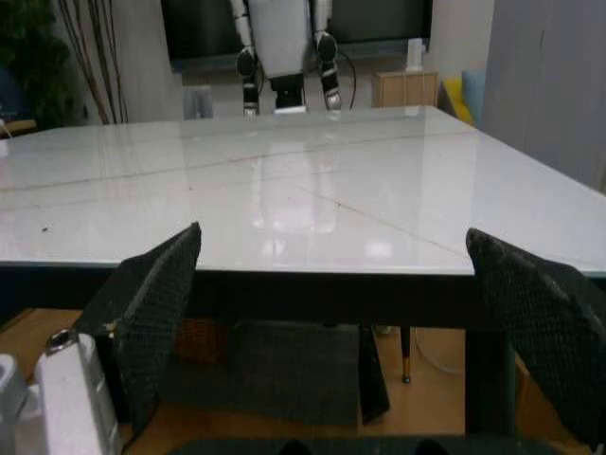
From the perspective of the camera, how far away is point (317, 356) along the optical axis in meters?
1.100

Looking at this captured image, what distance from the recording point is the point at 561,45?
0.994m

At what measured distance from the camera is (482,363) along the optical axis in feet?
0.908

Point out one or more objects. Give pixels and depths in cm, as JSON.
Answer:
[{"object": "table", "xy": [284, 190], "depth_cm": 34.0}]

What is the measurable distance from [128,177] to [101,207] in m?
0.101

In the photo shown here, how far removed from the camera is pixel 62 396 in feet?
0.186

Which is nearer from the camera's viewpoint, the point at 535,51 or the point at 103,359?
the point at 103,359

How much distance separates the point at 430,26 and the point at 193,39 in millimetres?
1695

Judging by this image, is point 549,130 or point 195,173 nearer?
point 195,173

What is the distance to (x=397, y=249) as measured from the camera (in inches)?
8.74

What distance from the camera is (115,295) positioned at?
0.251ft

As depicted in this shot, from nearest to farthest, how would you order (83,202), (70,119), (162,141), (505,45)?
(83,202) < (162,141) < (505,45) < (70,119)

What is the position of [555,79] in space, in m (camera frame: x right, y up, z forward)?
(0.851, 0.374, 1.017)

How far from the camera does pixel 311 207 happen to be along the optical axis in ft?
0.962

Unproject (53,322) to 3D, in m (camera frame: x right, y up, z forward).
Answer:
(-1.263, -0.361, 1.523)

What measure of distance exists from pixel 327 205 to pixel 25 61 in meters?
2.773

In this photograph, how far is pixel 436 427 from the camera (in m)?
0.980

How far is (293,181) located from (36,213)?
0.285 meters
